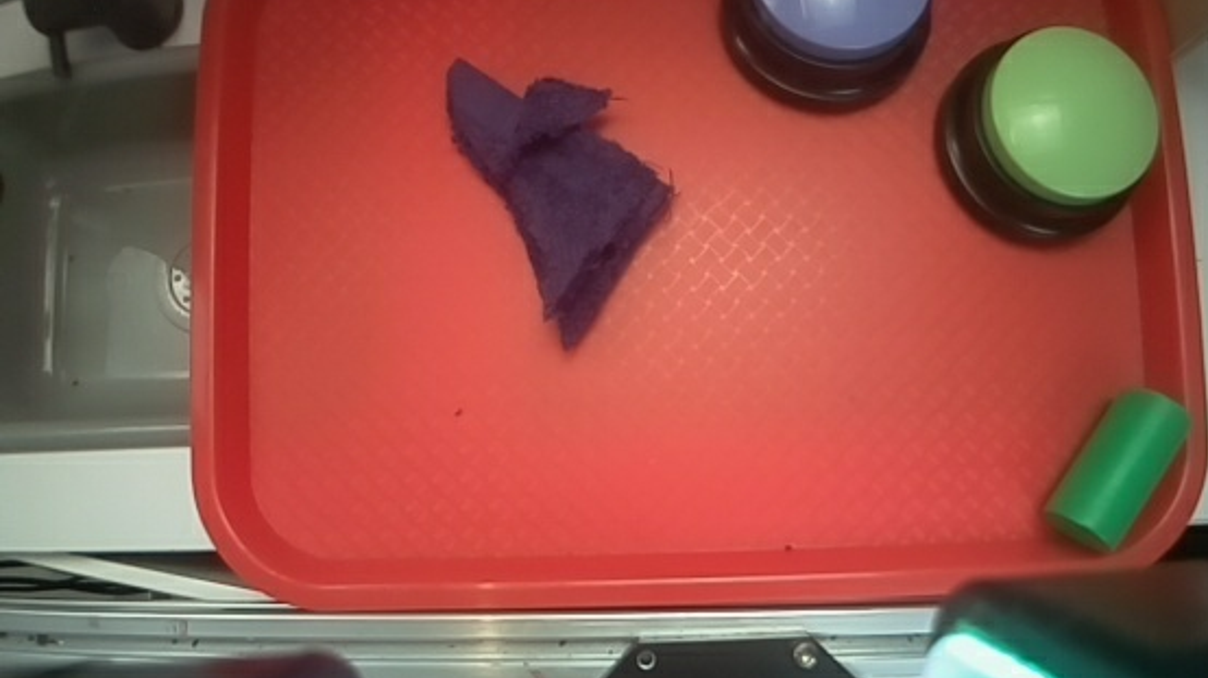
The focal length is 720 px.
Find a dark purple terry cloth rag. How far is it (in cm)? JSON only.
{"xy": [557, 190], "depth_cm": 28.0}
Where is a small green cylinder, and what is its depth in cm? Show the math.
Position in the image: (1115, 469)
Edges: (1073, 538), (1168, 396)
Span in pixels = √((1168 − 1073)² + (538 − 396)²) = 171 px
Actual span ≈ 6.8 cm
Depth = focal length × actual span / span in pixels = 720 × 6.8 / 171 = 28.6 cm
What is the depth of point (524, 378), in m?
0.291
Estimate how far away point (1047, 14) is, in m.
0.309
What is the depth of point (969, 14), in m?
0.308
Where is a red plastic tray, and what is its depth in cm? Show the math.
Position in the image: (718, 517)
Edges: (195, 259), (1191, 259)
Span in pixels = 1191 − 195 = 996 px
Actual span ≈ 41.2 cm
Depth = focal length × actual span / span in pixels = 720 × 41.2 / 996 = 29.8 cm
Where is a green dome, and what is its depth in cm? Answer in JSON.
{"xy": [1065, 118], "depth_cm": 27.0}
